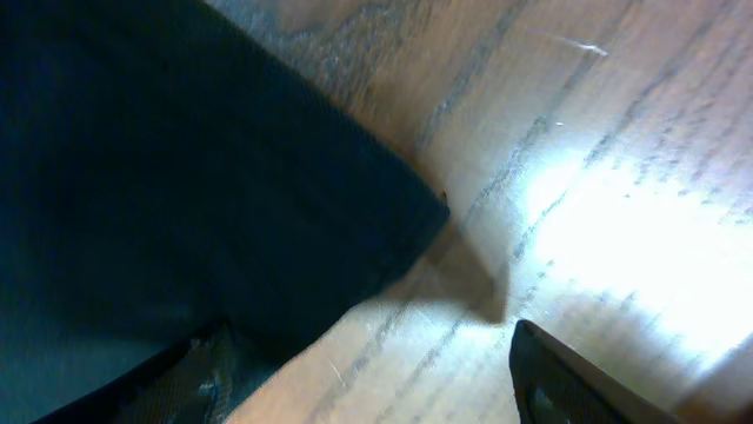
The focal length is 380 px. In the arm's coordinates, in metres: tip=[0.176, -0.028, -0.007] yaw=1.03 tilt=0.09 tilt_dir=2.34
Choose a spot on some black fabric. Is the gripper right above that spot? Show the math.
Black fabric: at (207, 201)
Spot straight below the gripper: (371, 328)
Gap right in the picture: about -0.037 m
Gap up in the picture: about 0.038 m
Picture right, in the arm's axes = (cos(yaw), sin(yaw)) = (cos(1.03), sin(1.03)) = (0.515, 0.857)
Picture up, in the arm's axes = (-sin(yaw), cos(yaw)) = (-0.857, 0.515)
Move = gap right * picture right + gap up * picture up = -0.037 * (0.515, 0.857) + 0.038 * (-0.857, 0.515) = (-0.052, -0.012) m
New position = tip + move = (0.176, -0.028) + (-0.052, -0.012) = (0.124, -0.040) m
Length of the move = sqrt((-0.052)^2 + (-0.012)^2) = 0.053 m
Lined up (within 0.02 m)? 0.053 >= 0.02, so no
